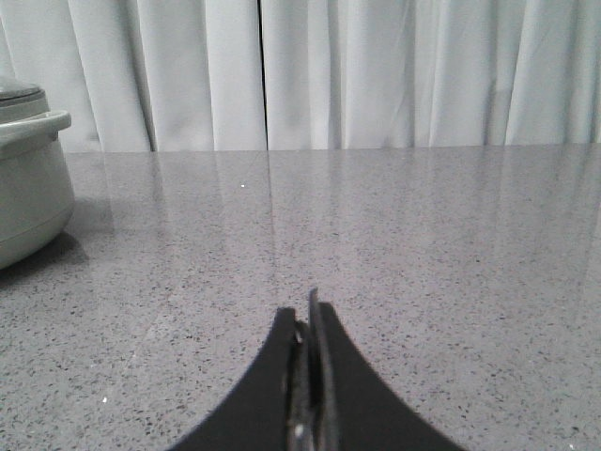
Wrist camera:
Q1. I'd like the distance from the camera to the spot at pixel (281,237). In inches, please.
A1. 17.2in

Q2. From the camera's point of view, is the spot at pixel (262,288) more than 9in away? Yes or no?
A2. yes

Q3. What depth does the camera see the spot at pixel (30,304) at (inches)?
A3. 13.3in

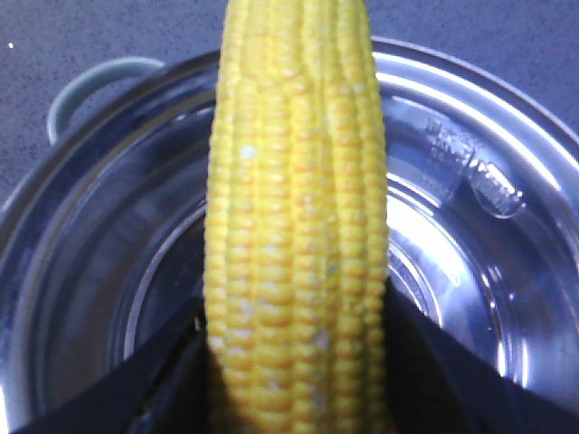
Q4. I'd like the distance from the camera to the spot at pixel (252,82). In inches, please.
A4. 4.1in

Q5. From the camera's point of view, is the spot at pixel (30,42) more than 40in away? Yes or no?
A5. no

Q6. What depth does the camera see the spot at pixel (179,202) at (inches)?
A6. 8.9in

